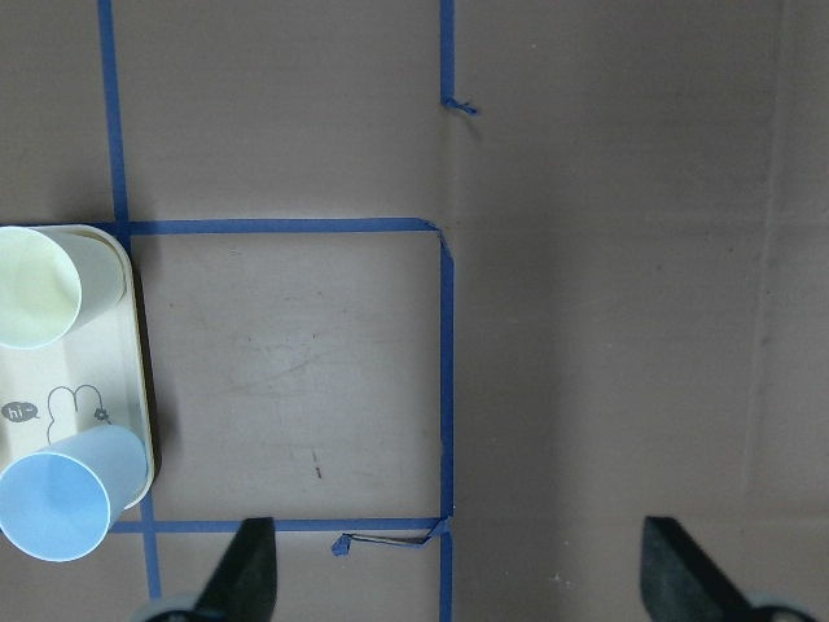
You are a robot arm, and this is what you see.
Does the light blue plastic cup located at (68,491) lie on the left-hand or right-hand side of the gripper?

left

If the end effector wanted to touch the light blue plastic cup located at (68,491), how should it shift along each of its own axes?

27.7 cm left, 10.9 cm down, 27.7 cm forward

